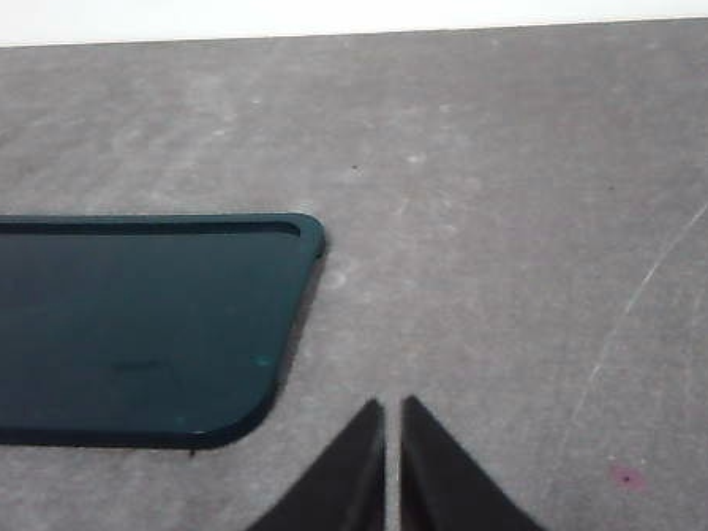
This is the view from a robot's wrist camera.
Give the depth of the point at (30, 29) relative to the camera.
about 28.7 in
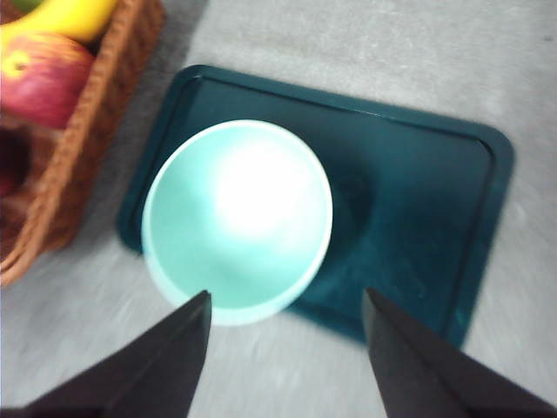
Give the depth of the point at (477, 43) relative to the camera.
about 11.1 in
